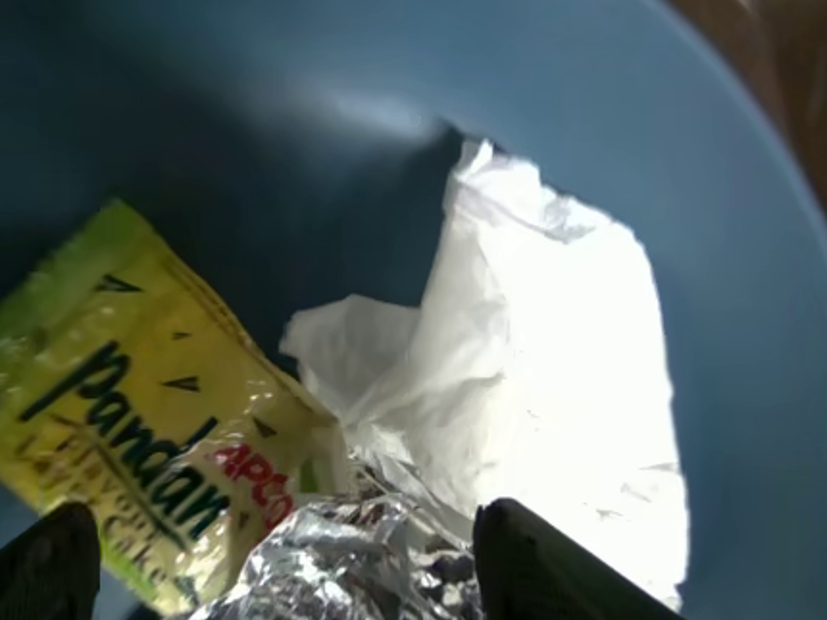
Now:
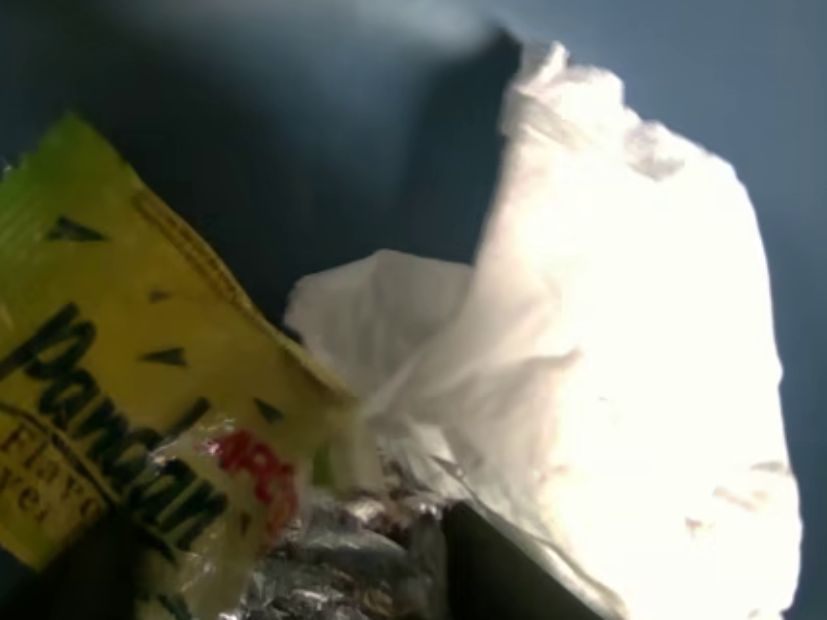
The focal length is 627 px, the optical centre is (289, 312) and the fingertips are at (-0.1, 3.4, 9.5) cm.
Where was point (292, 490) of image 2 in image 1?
[283, 495]
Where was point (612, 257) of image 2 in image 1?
[530, 304]
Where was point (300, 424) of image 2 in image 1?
[290, 440]
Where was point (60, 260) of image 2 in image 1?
[105, 307]
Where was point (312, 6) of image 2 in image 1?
[302, 110]
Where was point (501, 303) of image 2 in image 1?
[443, 336]
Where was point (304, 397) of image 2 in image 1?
[294, 419]
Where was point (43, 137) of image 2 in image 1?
[93, 215]
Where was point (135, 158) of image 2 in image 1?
[164, 230]
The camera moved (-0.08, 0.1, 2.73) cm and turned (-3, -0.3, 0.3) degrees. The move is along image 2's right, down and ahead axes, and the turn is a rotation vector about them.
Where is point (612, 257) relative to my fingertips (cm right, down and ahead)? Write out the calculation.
In image 1: (530, 304)
Lens distortion: small
With the camera's turn undone = (530, 304) rotated by (3, 0.3, -0.3) degrees = (534, 270)
Shift in x = 534 - 612 = -78 px
Pixels from centre = 534 - 289 = 245 px
Depth = (focal length * move right - pixels from centre * move ahead) / shift = (627 * (-0.08) - 245 * 2.73) / (-78) = (-50.16 - 668.85) / (-78) = -719.01 / (-78) = 9.2 cm
Right of the camera = (x - centre x) * depth / focal length = (612 - 289) * 9.2 / 627 = 4.7 cm
Down from the camera = (y - centre y) * depth / focal length = (257 - 312) * 9.2 / 627 = -0.8 cm
Offset = (right, down, depth) - fingertips = (4.7, -0.8, 9.2) - (-0.1, 3.4, 9.5) = (4.8, -4.2, -0.3) cm
Is that point where the fingertips would close? no
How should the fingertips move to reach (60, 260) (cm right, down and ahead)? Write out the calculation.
In image 1: (105, 307)
Lens distortion: small
With the camera's turn undone = (105, 307) rotated by (3, 0.3, -0.3) degrees = (108, 275)
Shift in x = 108 - 60 = 48 px
Pixels from centre = 108 - 289 = -181 px
Depth = (focal length * move right - pixels from centre * move ahead) / shift = (627 * (-0.08) - (-181) * 2.73) / 48 = (-50.16 - (-494.13)) / 48 = 443.97 / 48 = 9.2 cm
Right of the camera = (x - centre x) * depth / focal length = (60 - 289) * 9.2 / 627 = -3.4 cm
Down from the camera = (y - centre y) * depth / focal length = (260 - 312) * 9.2 / 627 = -0.8 cm
Offset = (right, down, depth) - fingertips = (-3.4, -0.8, 9.2) - (-0.1, 3.4, 9.5) = (-3.3, -4.2, -0.3) cm
Is that point where the fingertips would close? no
